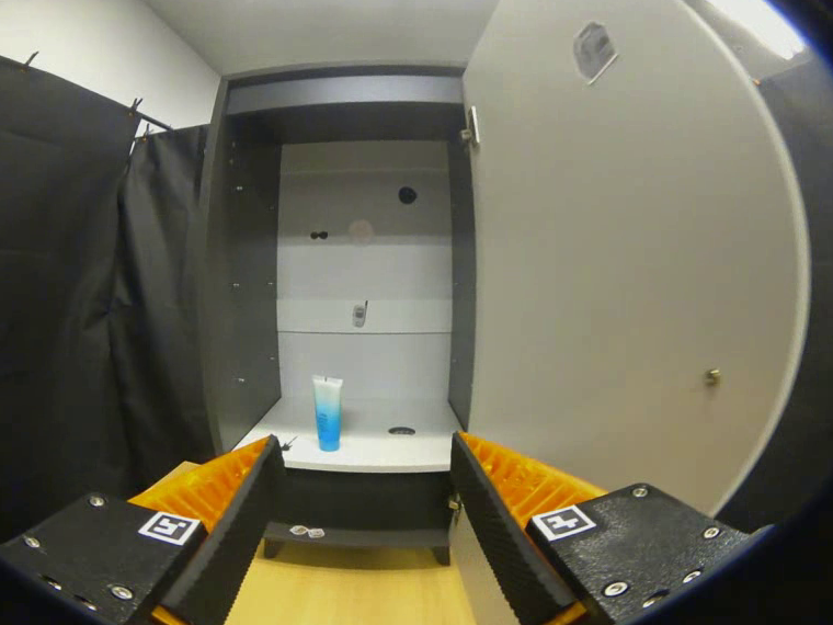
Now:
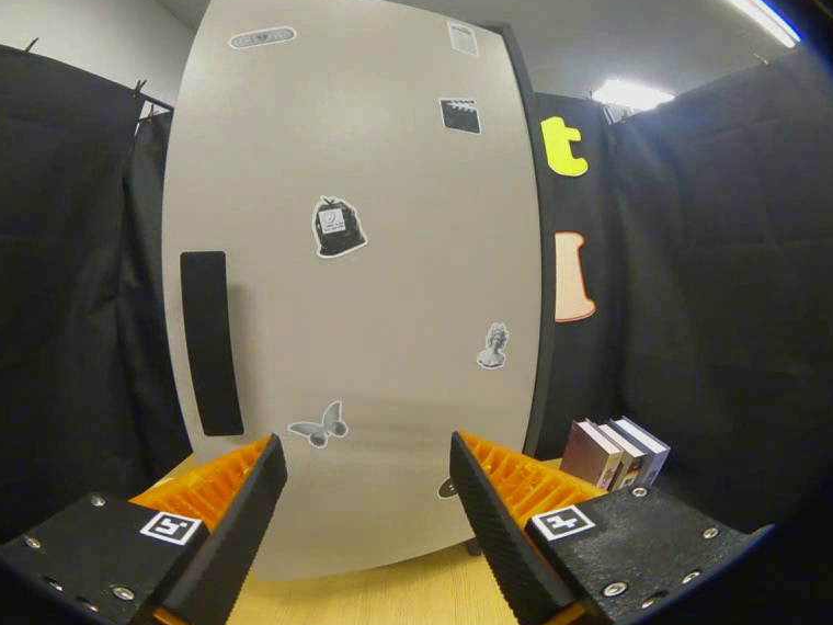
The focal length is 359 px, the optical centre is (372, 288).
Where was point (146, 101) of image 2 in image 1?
[142, 120]
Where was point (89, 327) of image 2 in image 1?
[83, 341]
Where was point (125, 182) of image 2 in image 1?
[120, 200]
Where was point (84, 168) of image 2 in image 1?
[81, 186]
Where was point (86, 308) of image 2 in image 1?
[80, 323]
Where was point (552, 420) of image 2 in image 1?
hidden
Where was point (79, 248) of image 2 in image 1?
[75, 265]
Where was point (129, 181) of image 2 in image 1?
[125, 199]
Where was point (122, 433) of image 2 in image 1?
[113, 443]
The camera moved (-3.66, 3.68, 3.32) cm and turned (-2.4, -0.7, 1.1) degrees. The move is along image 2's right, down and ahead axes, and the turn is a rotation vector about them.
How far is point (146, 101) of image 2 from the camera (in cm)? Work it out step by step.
In image 1: (142, 120)
Lens distortion: too large to triangulate
Depth ≈ 107.1 cm
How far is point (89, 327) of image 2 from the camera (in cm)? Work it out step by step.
In image 1: (83, 341)
Lens distortion: too large to triangulate
Depth ≈ 79.5 cm
